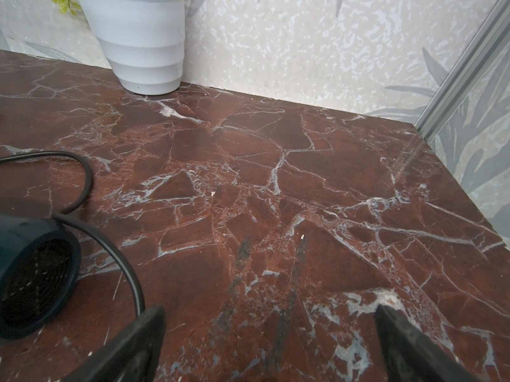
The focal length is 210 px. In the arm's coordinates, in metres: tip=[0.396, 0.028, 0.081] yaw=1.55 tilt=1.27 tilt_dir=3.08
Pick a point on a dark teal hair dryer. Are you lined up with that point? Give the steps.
Dark teal hair dryer: pixel (25, 258)
Spot straight below the gripper: (254, 354)
Offset right in the picture ≈ -0.129 m
Offset up in the picture ≈ 0.025 m
Picture right, in the arm's axes = (cos(yaw), sin(yaw)) = (cos(1.55), sin(1.55)) = (0.021, 1.000)
Picture up, in the arm's axes = (-sin(yaw), cos(yaw)) = (-1.000, 0.021)
Move = offset right * picture right + offset up * picture up = -0.129 * (0.021, 1.000) + 0.025 * (-1.000, 0.021) = (-0.028, -0.128) m
Goal = tip + move = (0.396, 0.028) + (-0.028, -0.128) = (0.368, -0.100) m
Length of the move = sqrt((-0.028)^2 + (-0.128)^2) = 0.131 m
Lined up (within 0.02 m)? 0.131 >= 0.02, so no
